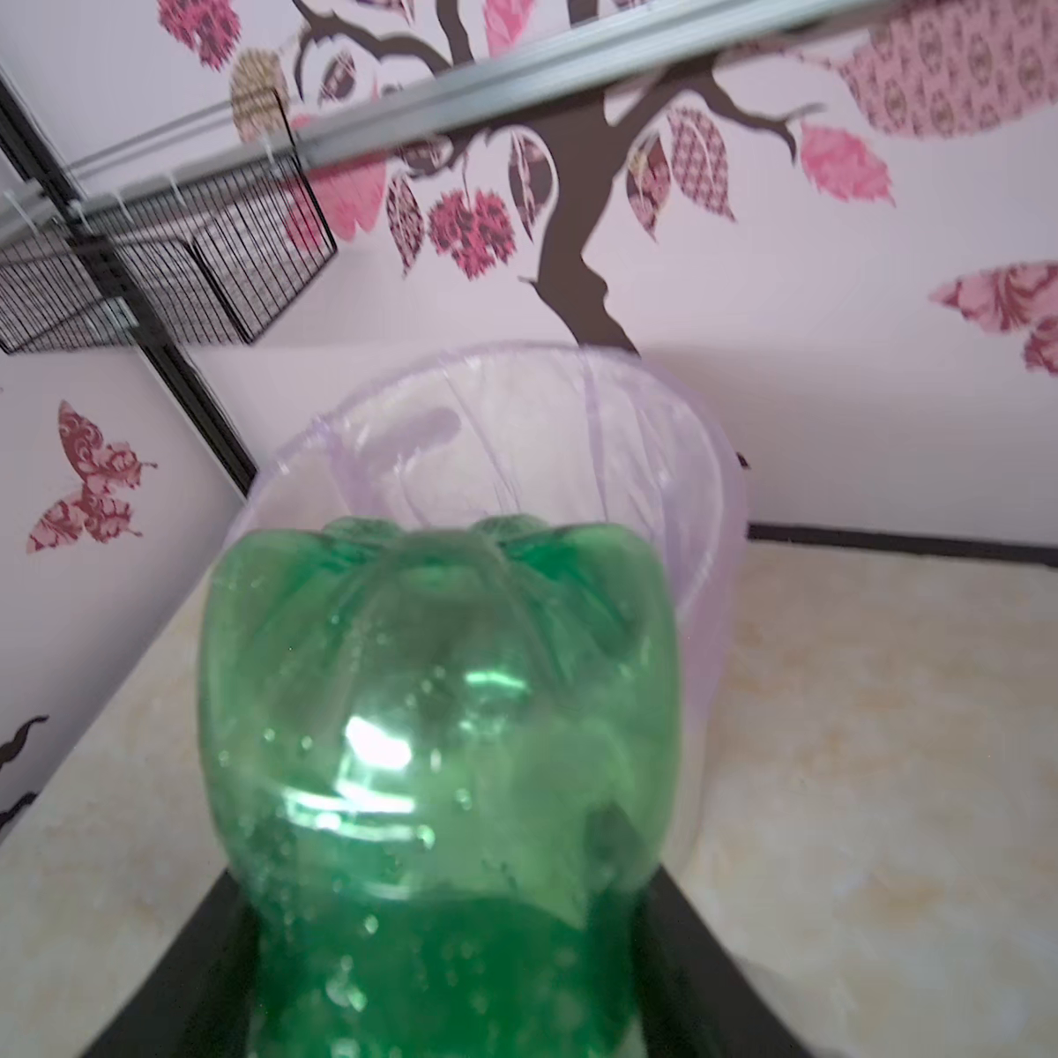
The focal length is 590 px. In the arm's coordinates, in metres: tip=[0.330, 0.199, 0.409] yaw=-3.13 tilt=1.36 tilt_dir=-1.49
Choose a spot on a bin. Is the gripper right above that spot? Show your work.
Bin: pixel (701, 476)
Spot straight below the gripper: below the image
Offset right in the image ≈ 0.096 m
Offset up in the image ≈ 0.178 m
Image right, in the arm's axes = (cos(yaw), sin(yaw)) = (cos(-3.13), sin(-3.13)) = (-1.000, -0.012)
Image up, in the arm's axes = (-sin(yaw), cos(yaw)) = (0.012, -1.000)
Move = offset right · image right + offset up · image up = 0.096 · (-1.000, -0.012) + 0.178 · (0.012, -1.000) = (-0.094, -0.179) m
New position = tip + move = (0.330, 0.199) + (-0.094, -0.179) = (0.236, 0.020) m
Distance to move = √((-0.094)² + (-0.179)²) = 0.202 m
Lined up (within 0.02 m)? 0.202 ≥ 0.02, so no
